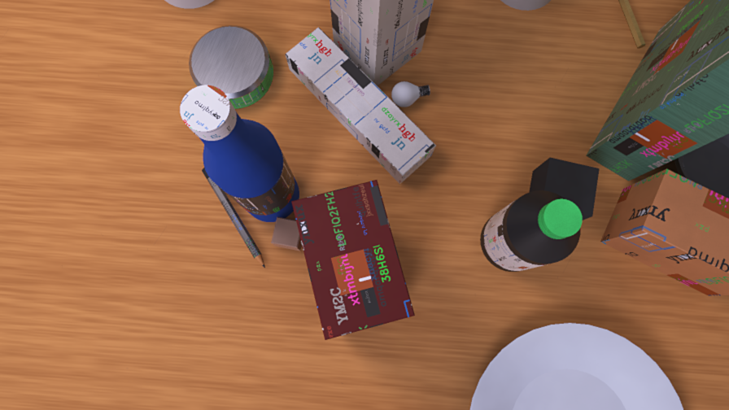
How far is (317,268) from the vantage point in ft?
1.129

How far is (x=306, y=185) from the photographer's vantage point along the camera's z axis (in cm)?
52.8

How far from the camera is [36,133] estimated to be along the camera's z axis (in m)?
0.536

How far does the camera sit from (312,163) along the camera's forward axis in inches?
20.97

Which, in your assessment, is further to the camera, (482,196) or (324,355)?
(482,196)

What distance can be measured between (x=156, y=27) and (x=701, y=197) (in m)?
0.590

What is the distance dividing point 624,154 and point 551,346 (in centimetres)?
20.4

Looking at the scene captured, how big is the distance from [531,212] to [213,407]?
0.351 meters

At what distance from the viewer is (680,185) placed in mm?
450

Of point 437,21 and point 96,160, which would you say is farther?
point 437,21

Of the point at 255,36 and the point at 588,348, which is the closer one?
the point at 588,348

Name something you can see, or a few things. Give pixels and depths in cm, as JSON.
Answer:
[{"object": "can", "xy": [233, 64], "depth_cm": 51.7}, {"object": "bulb", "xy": [408, 93], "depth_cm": 52.3}, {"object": "bottle", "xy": [240, 154], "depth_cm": 34.8}, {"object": "pencil", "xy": [236, 220], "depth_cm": 51.0}]

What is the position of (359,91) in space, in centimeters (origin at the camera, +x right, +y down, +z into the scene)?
(-0.5, -11.8, 51.2)

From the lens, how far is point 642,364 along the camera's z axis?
1.558ft

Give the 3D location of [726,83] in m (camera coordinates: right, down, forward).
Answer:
(0.255, -0.086, 0.347)

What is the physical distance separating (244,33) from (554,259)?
1.258 ft

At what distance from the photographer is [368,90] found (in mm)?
512

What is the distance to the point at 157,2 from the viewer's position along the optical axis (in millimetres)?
571
